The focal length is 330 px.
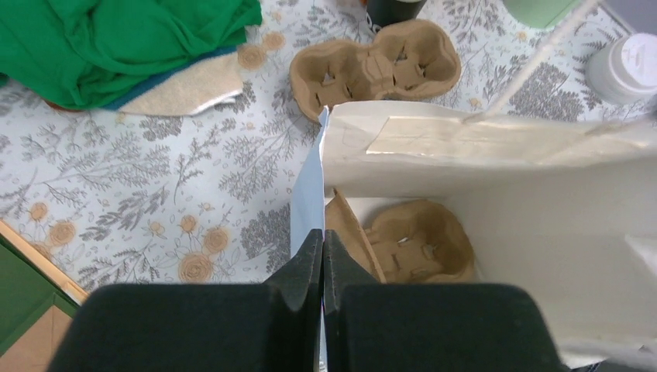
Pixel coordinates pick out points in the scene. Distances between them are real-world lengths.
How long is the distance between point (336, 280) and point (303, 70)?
374 mm

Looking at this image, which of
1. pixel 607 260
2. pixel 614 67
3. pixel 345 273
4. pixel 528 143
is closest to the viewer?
pixel 345 273

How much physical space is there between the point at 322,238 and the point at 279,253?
28.8cm

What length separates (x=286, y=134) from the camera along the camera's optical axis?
43.9 cm

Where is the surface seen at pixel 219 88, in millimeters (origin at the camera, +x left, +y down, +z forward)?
(137, -125, 412)

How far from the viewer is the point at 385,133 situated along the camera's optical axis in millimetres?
175

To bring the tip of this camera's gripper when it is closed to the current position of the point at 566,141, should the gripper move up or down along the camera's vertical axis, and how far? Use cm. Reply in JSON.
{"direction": "up", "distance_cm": 4.6}

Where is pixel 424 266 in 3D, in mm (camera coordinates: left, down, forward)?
(-109, 88, 381)

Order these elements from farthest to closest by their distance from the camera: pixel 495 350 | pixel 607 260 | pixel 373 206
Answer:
pixel 373 206 > pixel 607 260 > pixel 495 350

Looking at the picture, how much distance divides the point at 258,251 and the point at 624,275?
336 millimetres

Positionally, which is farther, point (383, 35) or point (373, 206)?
point (383, 35)

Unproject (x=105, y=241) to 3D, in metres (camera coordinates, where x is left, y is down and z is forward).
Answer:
(0.265, 0.061, 0.389)

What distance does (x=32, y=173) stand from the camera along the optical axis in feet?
1.303

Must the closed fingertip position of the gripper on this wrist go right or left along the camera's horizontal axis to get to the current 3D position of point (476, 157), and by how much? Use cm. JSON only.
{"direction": "right", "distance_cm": 9.5}

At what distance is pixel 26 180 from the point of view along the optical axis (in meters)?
0.395

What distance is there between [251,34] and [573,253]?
0.451 m

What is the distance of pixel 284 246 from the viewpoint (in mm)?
407

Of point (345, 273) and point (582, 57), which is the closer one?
point (345, 273)

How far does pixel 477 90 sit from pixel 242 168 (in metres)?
0.351

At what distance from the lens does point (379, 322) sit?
0.032 meters

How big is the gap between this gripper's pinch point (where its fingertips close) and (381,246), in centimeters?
23.7

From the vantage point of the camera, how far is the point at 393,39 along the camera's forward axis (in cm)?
43.2

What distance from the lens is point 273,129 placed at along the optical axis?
0.438m

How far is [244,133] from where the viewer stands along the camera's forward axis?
17.04 inches

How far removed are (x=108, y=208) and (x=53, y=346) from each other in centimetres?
15.3

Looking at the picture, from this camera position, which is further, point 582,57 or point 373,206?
point 582,57

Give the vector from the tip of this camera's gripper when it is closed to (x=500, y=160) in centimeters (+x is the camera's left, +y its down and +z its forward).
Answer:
(-11.2, -3.8, 6.4)
